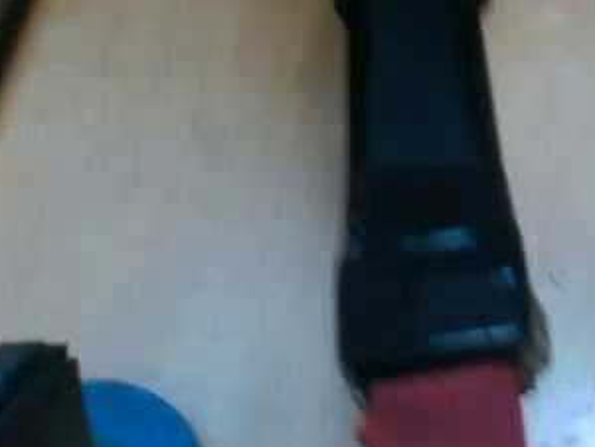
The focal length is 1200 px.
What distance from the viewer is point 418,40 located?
0.179m

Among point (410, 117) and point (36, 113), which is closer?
point (410, 117)

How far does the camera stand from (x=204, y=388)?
0.900 feet

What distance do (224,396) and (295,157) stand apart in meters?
0.059

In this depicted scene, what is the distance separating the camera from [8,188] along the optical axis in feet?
0.989

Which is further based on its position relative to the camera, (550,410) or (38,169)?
(38,169)

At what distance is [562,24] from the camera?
0.946ft

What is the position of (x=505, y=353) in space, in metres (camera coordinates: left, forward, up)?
(-0.026, 0.153, -0.017)

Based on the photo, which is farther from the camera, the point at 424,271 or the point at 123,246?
the point at 123,246

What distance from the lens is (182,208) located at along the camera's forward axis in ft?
0.954

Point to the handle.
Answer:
(420, 125)

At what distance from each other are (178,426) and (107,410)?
15mm

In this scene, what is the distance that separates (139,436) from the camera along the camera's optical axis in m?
0.256

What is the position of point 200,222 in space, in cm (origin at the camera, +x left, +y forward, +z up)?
(2.3, 28.9, 0.0)

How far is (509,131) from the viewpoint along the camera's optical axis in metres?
0.282

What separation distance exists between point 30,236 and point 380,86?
0.143 m

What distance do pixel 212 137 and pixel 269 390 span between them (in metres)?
0.065

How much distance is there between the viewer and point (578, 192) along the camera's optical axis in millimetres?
273
